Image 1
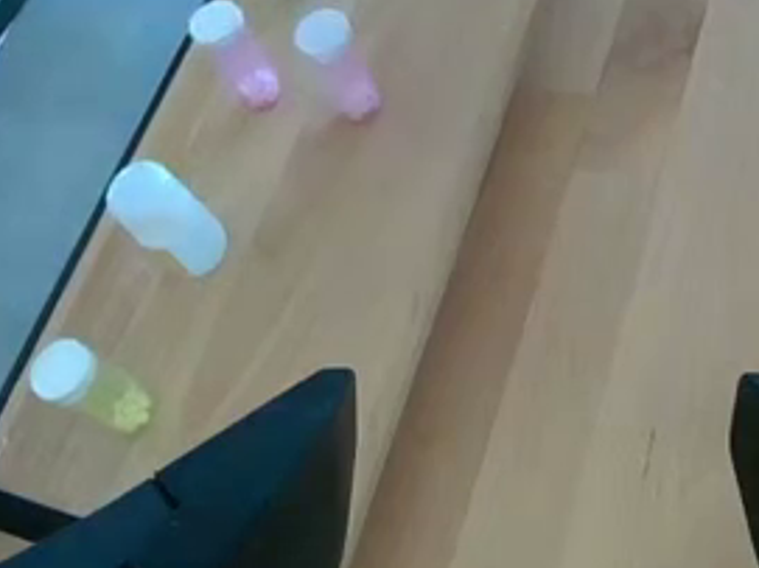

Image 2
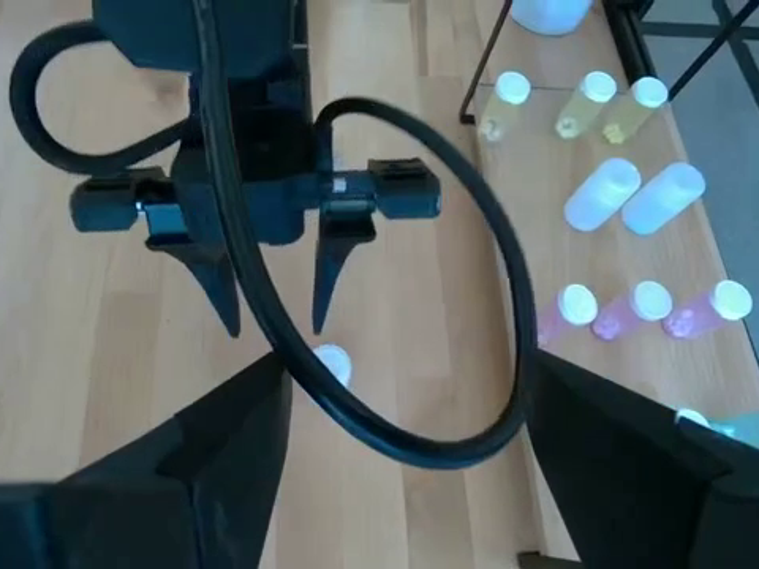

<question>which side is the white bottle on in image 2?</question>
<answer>right</answer>
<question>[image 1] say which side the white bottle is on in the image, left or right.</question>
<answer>left</answer>
